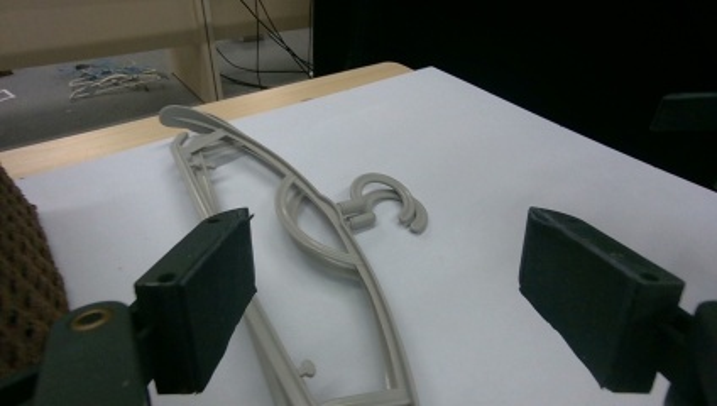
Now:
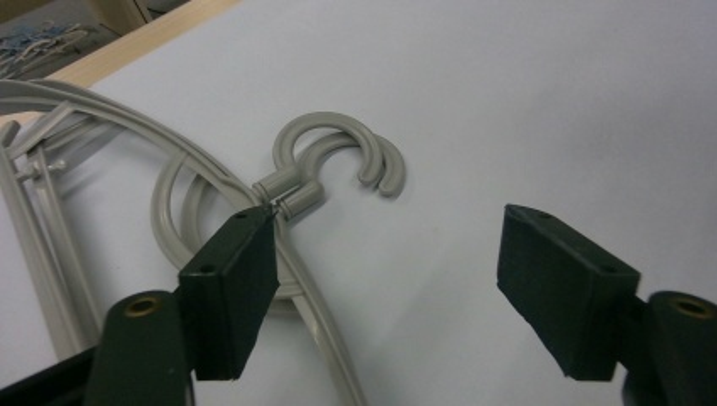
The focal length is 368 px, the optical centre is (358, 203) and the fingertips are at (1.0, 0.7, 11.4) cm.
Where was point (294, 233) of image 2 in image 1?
[356, 239]
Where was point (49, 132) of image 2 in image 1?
[208, 144]
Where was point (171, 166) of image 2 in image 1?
[286, 182]
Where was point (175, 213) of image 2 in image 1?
[287, 211]
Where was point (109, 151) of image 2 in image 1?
[234, 164]
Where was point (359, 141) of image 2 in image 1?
[401, 196]
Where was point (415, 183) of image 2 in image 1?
[433, 228]
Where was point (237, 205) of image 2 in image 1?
[327, 213]
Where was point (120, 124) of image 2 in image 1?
[251, 150]
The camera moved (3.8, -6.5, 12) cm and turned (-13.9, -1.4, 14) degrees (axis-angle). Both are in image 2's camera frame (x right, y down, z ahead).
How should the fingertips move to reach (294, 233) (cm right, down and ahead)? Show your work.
In image 1: (356, 239)
Lens distortion: small
With the camera's turn undone = (356, 239) rotated by (13.9, 1.4, -14) degrees = (363, 148)
Disparity in y = 148 - 233 = -85 px
Pixels from centre = 148 - 203 = -55 px
Depth = (focal length * move down - pixels from centre * move ahead) / disparity = (368 * (-6.5) - (-55) * 12) / (-85) = (-2392 - (-660)) / (-85) = -1732 / (-85) = 20.4 cm
Right of the camera = (x - centre x) * depth / focal length = (294 - 358) * 20.4 / 368 = -3.5 cm
Down from the camera = (y - centre y) * depth / focal length = (233 - 203) * 20.4 / 368 = 1.7 cm
Offset = (right, down, depth) - fingertips = (-3.5, 1.7, 20.4) - (1.0, 0.7, 11.4) = (-4.5, 1.0, 9.0) cm
Between the fingers? no
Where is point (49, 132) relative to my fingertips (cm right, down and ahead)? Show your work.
In image 1: (208, 144)
Lens distortion: small
With the camera's turn undone = (208, 144) rotated by (13.9, 1.4, -14) degrees = (188, 89)
Disparity in x = 188 - 49 = 139 px
Pixels from centre = 188 - 358 = -170 px
Depth = (focal length * move right - pixels from centre * move ahead) / disparity = (368 * 3.8 - (-170) * 12) / 139 = (1398.4 - (-2040)) / 139 = 3438.4 / 139 = 24.7 cm
Right of the camera: about -21.0 cm
Down from the camera: about -4.8 cm
Offset = (right, down, depth) - fingertips = (-21.0, -4.8, 24.7) - (1.0, 0.7, 11.4) = (-22.0, -5.5, 13.3) cm
Between the fingers? no
